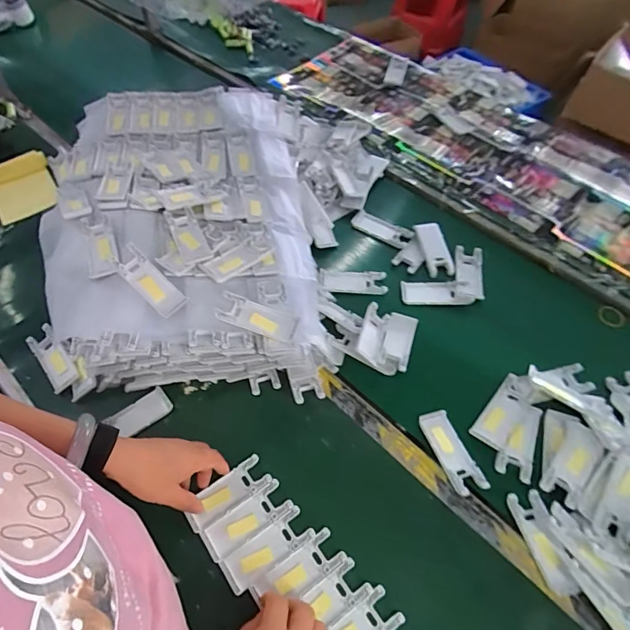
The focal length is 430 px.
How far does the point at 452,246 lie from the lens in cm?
76.9

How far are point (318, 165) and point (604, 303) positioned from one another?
0.54 metres

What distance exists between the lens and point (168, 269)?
0.54 m

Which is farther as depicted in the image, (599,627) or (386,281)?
(386,281)

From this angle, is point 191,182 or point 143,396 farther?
point 191,182

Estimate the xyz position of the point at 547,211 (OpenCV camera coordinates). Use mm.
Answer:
(414, -184, 822)

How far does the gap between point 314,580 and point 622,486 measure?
37.8 centimetres

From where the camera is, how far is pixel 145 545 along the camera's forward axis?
297 mm

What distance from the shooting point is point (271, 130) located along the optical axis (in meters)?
0.81

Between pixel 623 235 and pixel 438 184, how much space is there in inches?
12.67

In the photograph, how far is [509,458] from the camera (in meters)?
0.56

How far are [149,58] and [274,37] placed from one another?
0.40 meters

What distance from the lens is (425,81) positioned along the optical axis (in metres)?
1.09

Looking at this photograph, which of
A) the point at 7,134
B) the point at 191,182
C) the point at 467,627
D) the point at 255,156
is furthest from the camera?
the point at 7,134

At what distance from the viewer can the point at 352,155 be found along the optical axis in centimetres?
90.4

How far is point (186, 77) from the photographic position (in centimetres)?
120.0

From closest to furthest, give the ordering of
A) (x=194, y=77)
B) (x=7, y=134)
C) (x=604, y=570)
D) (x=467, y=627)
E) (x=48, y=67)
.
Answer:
(x=467, y=627), (x=604, y=570), (x=7, y=134), (x=194, y=77), (x=48, y=67)

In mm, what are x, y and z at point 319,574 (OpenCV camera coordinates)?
(5, 287, 459)

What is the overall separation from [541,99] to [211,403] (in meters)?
2.21

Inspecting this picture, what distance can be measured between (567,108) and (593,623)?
6.801 ft

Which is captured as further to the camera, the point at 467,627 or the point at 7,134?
the point at 7,134

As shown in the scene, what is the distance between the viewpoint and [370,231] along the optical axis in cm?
79.3

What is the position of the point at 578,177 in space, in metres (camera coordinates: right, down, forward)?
(0.492, -0.257, 0.873)
